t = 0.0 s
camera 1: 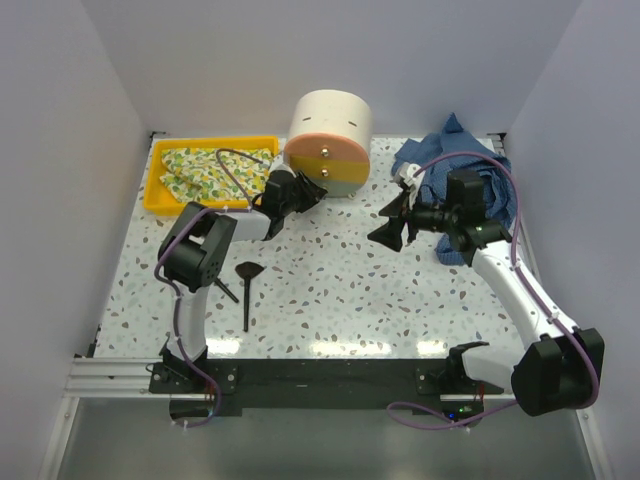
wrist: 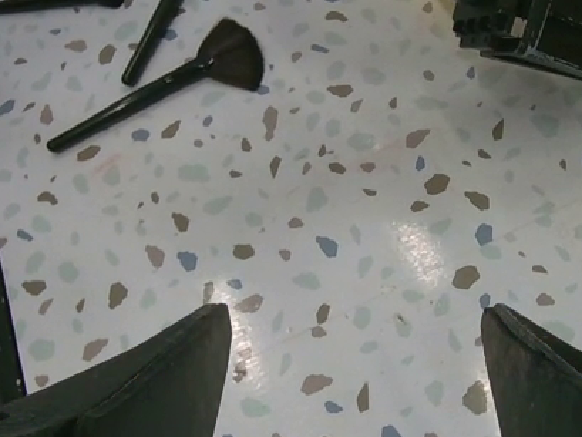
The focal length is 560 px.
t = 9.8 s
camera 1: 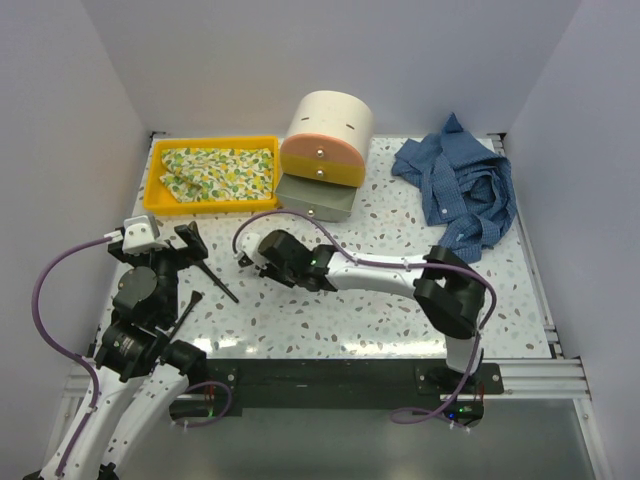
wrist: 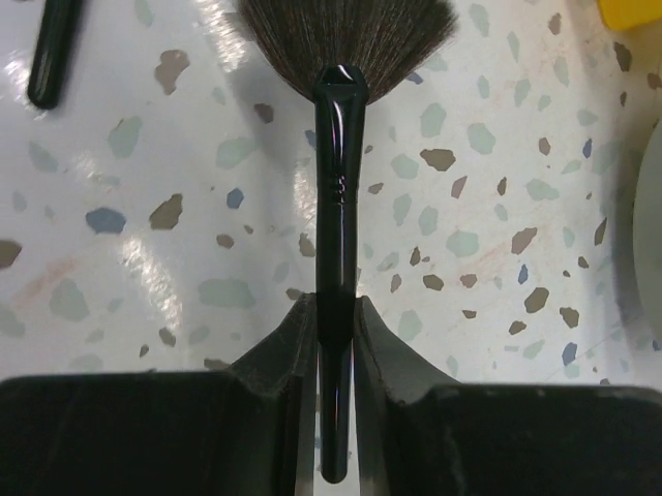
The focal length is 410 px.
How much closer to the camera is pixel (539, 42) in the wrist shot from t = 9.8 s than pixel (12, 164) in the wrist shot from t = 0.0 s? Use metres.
0.271 m
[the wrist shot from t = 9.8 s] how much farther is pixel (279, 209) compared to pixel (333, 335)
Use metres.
About 0.062 m
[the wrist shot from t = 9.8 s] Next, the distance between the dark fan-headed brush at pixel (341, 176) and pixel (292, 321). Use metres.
About 0.051 m
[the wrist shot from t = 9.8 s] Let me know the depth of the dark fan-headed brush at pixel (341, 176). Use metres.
About 0.133 m
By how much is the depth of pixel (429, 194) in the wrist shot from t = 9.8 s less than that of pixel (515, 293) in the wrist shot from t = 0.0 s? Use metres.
0.125 m
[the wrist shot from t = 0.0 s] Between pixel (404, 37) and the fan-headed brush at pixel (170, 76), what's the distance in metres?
About 0.191 m
